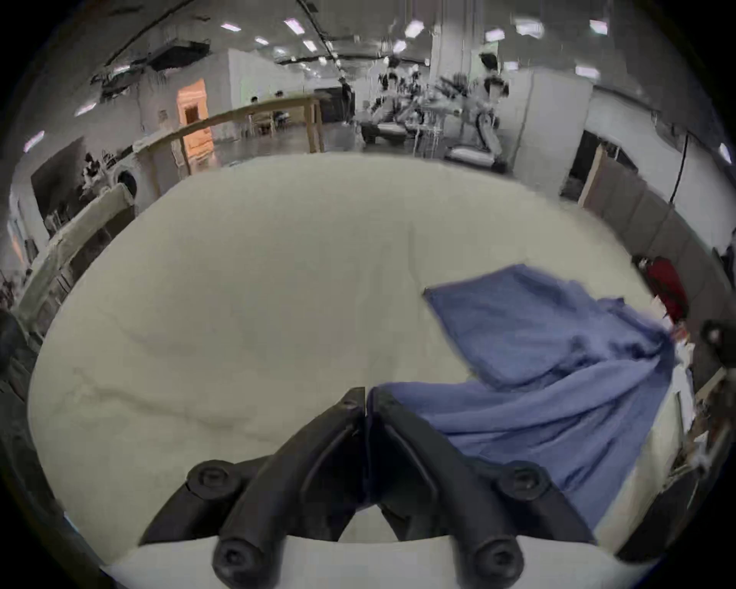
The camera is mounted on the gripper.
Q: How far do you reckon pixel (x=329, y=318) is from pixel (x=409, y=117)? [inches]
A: Approximately 194 in
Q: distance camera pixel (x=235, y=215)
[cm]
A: Approximately 36 cm
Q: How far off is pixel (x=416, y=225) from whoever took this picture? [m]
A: Approximately 0.35 m
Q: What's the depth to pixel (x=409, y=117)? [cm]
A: Approximately 343 cm
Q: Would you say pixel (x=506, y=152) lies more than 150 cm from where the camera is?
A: Yes
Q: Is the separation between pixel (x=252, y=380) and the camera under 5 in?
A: No
